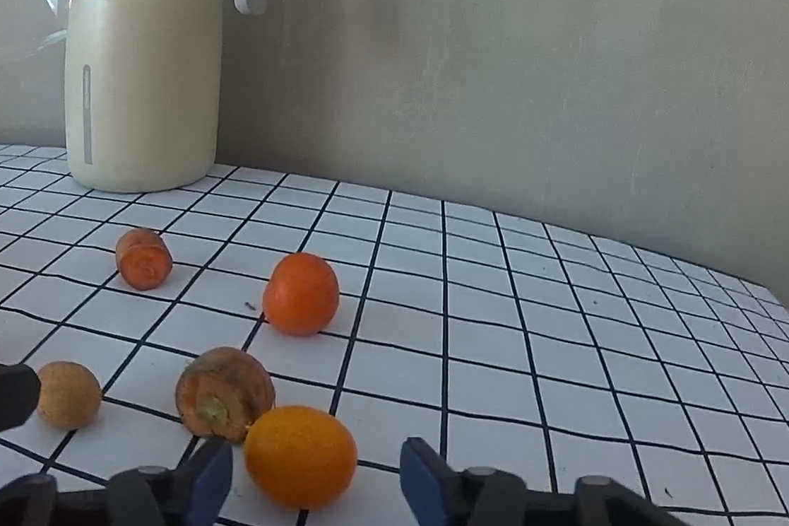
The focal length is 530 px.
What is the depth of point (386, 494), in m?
0.185
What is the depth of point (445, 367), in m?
0.253
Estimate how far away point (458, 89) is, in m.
0.437
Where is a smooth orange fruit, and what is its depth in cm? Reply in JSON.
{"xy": [301, 454], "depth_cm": 15.7}
